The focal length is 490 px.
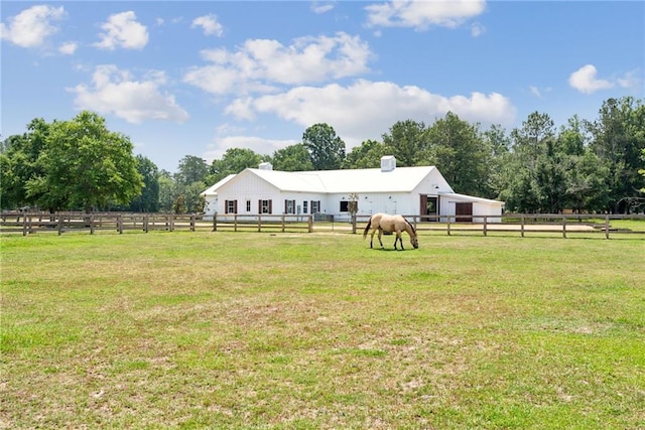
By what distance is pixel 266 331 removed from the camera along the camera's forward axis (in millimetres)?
5852

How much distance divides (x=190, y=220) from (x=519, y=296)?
72.4 ft

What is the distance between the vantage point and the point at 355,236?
2205 centimetres

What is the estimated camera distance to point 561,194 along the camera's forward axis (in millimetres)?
42719

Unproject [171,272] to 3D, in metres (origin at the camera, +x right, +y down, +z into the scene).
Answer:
(-3.24, 1.23, 10.55)

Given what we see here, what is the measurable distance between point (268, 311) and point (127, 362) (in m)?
2.34

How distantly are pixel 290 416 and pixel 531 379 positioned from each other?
221cm

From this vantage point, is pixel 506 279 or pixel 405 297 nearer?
pixel 405 297

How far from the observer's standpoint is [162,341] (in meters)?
5.46

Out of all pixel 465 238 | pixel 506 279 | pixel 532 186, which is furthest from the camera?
pixel 532 186

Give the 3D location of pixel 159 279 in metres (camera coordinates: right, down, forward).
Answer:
(-3.18, 1.26, 9.58)

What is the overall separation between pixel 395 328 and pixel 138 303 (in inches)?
154

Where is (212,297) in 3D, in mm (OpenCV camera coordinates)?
(-1768, 1324, 7859)

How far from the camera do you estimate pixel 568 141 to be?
54219mm

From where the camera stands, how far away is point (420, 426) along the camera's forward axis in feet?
11.7

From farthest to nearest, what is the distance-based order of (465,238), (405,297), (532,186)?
(532,186)
(465,238)
(405,297)

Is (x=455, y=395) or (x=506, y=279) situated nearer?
(x=455, y=395)

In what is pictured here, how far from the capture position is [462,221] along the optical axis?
134 ft

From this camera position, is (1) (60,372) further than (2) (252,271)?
No

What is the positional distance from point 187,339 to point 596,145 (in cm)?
6060

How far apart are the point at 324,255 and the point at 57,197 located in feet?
89.9

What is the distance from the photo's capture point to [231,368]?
4.66 meters

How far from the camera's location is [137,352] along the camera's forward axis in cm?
508
